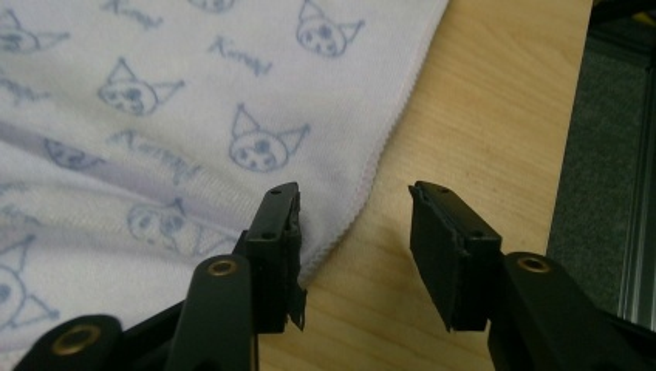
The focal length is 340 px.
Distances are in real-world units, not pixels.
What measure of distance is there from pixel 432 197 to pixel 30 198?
10.9 centimetres

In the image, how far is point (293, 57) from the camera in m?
0.139

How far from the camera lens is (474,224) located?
7.2 cm

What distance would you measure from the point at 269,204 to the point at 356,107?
66 millimetres

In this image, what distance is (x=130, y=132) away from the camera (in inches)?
4.77

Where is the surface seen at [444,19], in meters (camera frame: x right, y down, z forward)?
(0.055, -0.078, 0.156)

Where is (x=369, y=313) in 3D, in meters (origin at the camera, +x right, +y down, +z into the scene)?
(0.014, 0.043, 0.112)

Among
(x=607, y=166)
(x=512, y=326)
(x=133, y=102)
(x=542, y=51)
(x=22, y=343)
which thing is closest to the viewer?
(x=512, y=326)

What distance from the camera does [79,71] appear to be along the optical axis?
0.129 meters

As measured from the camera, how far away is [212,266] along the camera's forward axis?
2.61 inches

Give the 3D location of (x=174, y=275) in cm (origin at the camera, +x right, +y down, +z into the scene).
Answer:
(-4.2, 2.5, 9.1)

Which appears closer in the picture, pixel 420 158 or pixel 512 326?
pixel 512 326

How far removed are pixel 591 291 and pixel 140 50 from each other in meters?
1.096

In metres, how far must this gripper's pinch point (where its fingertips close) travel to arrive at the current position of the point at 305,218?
0.021

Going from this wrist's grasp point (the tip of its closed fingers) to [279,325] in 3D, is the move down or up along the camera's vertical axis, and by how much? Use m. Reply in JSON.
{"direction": "down", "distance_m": 0.024}

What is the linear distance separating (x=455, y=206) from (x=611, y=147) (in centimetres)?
123.1

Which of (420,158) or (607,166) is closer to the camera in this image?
(420,158)

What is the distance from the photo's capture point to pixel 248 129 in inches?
4.90

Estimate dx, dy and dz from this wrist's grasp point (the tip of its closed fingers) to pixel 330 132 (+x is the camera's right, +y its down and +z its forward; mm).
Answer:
(-8, -27, 15)

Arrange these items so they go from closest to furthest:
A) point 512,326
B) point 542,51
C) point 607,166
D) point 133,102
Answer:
point 512,326 → point 133,102 → point 542,51 → point 607,166

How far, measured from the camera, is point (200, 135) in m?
0.124

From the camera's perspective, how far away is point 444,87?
0.143 meters

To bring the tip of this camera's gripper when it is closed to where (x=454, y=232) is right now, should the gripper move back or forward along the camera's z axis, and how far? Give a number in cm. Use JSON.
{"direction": "back", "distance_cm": 4.1}

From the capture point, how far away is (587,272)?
870mm

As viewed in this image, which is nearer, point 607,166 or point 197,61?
point 197,61

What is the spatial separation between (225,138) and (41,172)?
0.053 m

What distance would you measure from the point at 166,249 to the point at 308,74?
8.5 centimetres
